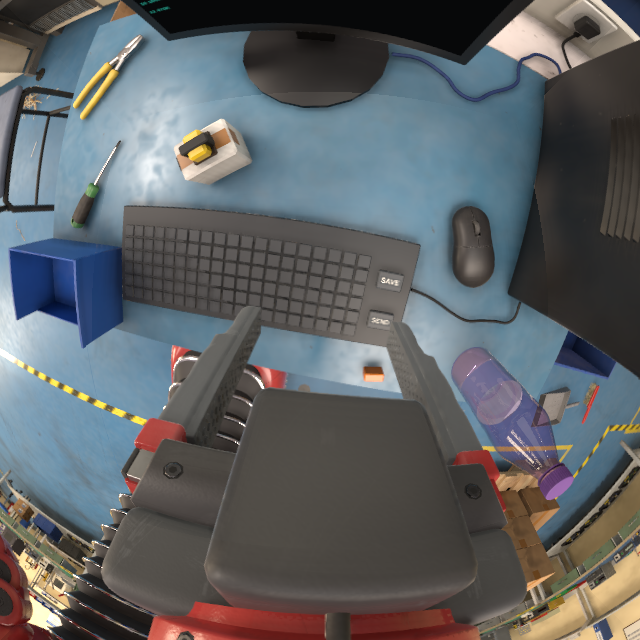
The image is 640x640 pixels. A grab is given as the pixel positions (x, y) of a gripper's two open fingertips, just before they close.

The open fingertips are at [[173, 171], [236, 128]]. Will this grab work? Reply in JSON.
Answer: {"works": true}

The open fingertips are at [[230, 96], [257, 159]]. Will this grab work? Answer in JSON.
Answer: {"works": false, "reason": "misses"}

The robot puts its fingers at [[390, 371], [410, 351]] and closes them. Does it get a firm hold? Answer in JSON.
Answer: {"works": false, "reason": "misses"}

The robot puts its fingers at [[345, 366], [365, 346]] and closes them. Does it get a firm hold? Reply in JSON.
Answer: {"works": false, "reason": "misses"}

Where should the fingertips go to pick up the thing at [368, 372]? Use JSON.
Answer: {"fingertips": [[355, 373], [388, 368]]}

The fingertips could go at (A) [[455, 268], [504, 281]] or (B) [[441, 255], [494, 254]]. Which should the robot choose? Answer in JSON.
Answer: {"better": "B", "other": "finger_hits_object"}

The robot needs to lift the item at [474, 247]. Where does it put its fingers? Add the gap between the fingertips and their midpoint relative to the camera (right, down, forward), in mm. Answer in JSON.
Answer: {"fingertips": [[440, 244], [493, 241]], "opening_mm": 85, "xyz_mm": [202, -105, 352]}

